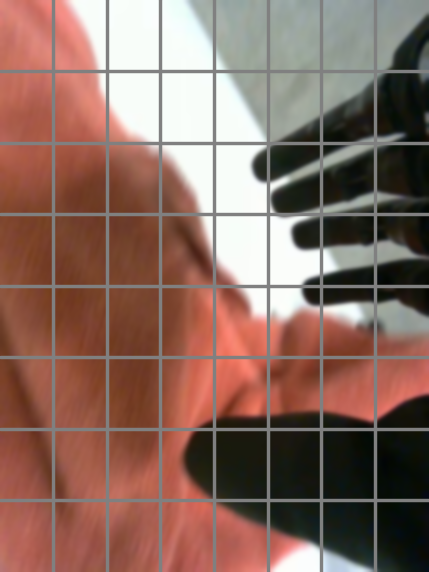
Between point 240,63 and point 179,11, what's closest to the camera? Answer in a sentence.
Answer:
I'd say point 179,11.
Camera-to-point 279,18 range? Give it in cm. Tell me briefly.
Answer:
58.5 centimetres, roughly.
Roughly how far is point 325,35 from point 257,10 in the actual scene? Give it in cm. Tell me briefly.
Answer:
12.2 centimetres
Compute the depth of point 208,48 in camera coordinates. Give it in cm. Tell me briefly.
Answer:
About 58.5 centimetres.
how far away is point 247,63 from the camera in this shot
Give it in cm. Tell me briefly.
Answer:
Around 63.6 centimetres.
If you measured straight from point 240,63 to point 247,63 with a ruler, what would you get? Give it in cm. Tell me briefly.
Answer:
Just about 1.2 centimetres.
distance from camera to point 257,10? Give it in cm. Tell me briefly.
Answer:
Depth: 58.3 centimetres.
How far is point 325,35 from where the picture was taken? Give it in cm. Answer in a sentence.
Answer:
Point 325,35 sits about 58.9 centimetres away.
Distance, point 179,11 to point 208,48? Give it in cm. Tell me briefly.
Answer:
Looks like 8.0 centimetres.
